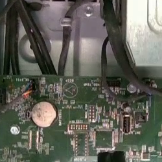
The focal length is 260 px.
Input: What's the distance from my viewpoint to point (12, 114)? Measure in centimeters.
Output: 21.8
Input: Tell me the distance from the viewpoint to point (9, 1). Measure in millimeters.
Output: 198
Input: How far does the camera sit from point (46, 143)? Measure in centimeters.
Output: 21.8
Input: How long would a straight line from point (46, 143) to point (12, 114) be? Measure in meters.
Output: 0.037
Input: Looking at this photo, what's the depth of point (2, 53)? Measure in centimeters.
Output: 22.7
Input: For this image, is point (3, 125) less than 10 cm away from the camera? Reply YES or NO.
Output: NO.
